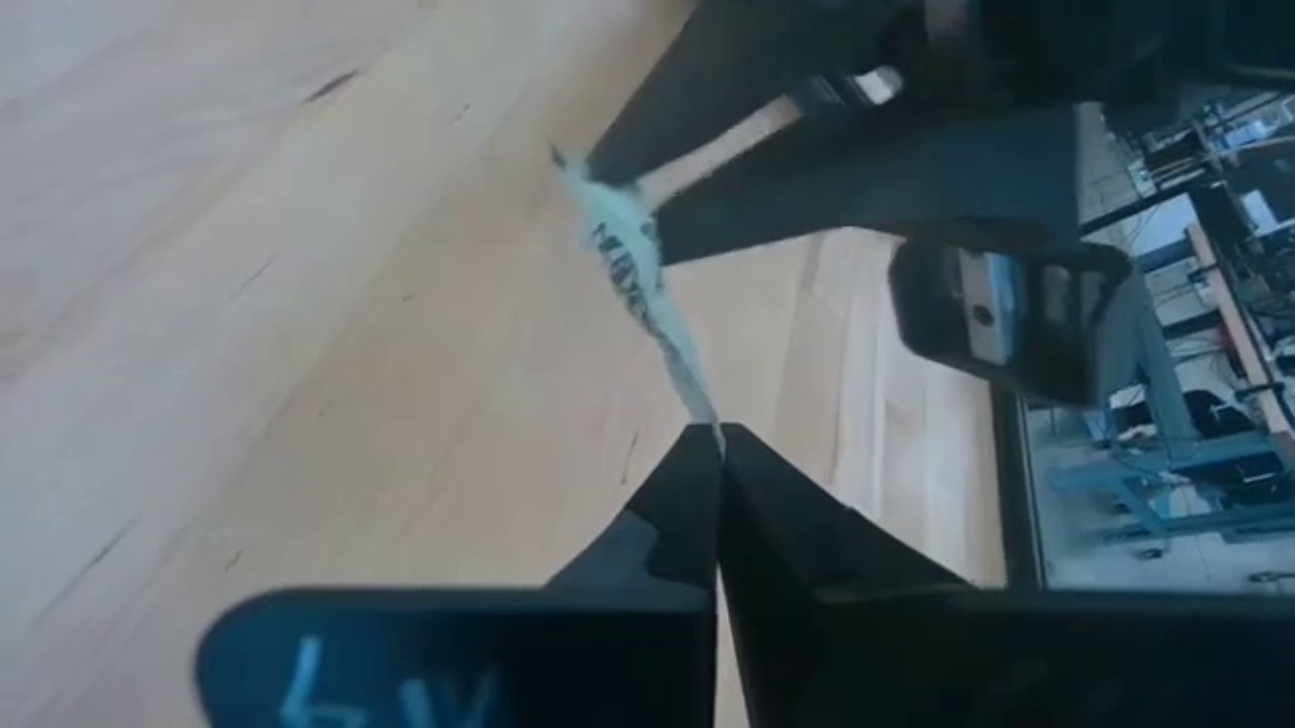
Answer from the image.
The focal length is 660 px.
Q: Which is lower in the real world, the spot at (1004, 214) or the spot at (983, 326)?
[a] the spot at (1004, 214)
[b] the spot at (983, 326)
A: b
